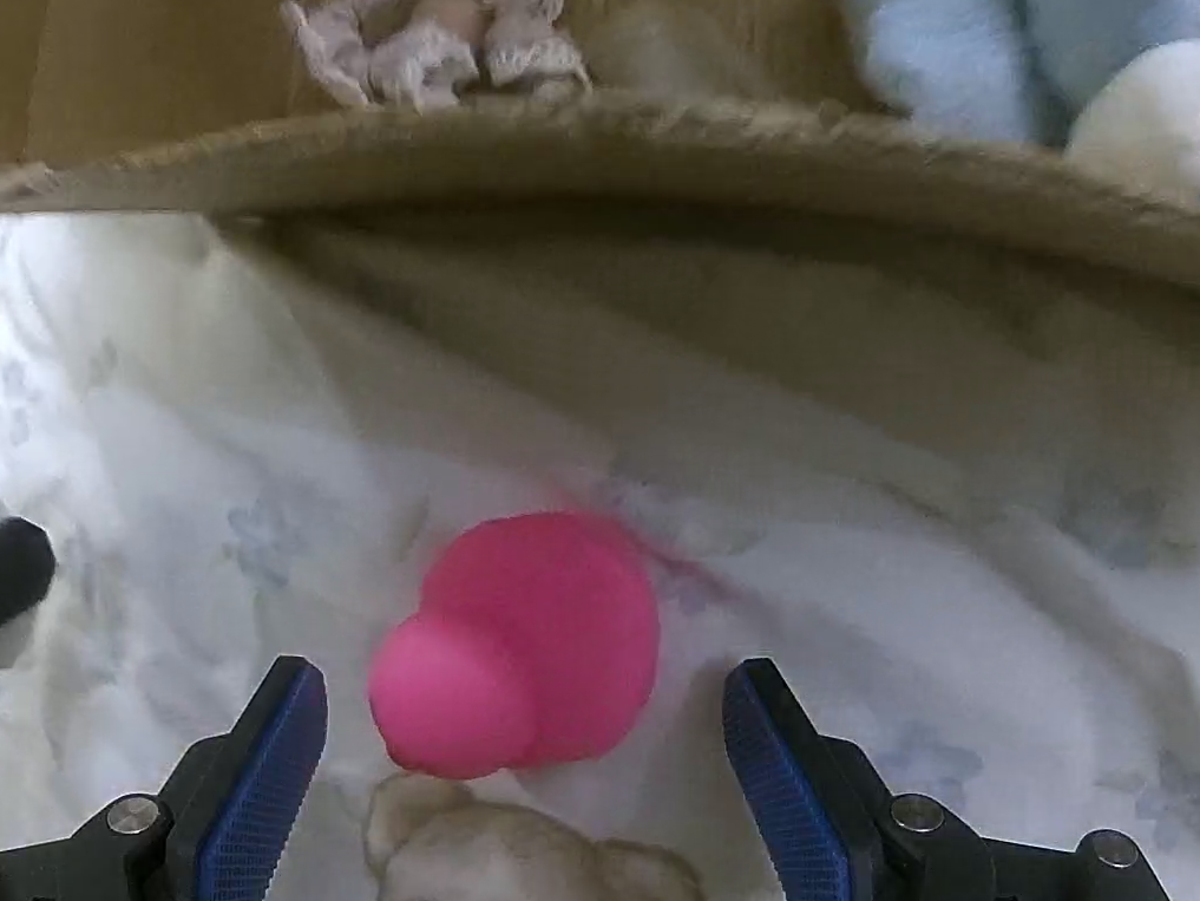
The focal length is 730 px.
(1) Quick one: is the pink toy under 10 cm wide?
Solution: yes
